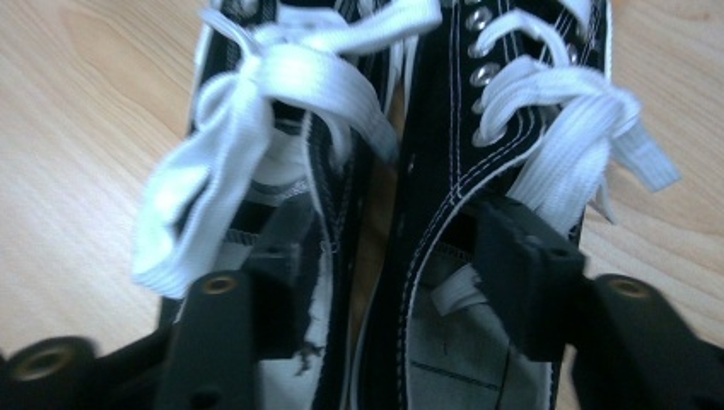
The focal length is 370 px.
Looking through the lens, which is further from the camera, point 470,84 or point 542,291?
point 470,84

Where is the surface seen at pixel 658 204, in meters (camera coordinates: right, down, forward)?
(0.143, 0.000, 0.178)

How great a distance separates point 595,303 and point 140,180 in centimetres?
18.6

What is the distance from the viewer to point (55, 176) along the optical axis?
176mm

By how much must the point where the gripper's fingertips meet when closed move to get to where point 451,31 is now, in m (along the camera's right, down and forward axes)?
(0.023, -0.068, 0.019)

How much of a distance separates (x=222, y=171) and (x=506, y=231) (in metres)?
0.07

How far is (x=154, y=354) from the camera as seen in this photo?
0.06 m

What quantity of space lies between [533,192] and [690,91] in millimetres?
169

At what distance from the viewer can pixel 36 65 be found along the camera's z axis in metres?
0.19

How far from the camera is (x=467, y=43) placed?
4.95 inches

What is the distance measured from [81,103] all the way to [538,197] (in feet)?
0.70

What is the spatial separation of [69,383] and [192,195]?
0.233 feet

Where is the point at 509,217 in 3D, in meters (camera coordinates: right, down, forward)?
(0.034, 0.003, 0.084)

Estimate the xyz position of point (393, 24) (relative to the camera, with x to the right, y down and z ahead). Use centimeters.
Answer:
(0.8, -4.7, 9.7)

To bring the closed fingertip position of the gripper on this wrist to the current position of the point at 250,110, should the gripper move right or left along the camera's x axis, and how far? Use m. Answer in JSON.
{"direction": "left", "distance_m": 0.040}

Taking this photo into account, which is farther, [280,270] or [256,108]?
[256,108]

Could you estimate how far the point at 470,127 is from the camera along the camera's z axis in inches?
4.14

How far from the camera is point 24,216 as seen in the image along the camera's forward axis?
0.17m

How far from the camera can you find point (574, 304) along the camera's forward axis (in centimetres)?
7.1

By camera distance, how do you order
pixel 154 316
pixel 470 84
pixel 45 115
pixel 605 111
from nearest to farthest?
pixel 605 111 < pixel 470 84 < pixel 154 316 < pixel 45 115

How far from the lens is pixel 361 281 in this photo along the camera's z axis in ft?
0.54

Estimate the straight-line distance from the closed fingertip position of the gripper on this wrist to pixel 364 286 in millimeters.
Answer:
59

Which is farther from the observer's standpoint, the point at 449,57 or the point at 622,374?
the point at 449,57

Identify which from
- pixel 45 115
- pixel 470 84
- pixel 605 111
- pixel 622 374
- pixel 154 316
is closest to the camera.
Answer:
pixel 622 374

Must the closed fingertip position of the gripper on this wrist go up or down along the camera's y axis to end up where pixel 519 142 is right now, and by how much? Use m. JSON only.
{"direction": "up", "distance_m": 0.022}

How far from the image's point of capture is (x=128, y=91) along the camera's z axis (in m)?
0.19

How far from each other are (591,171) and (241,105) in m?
0.09
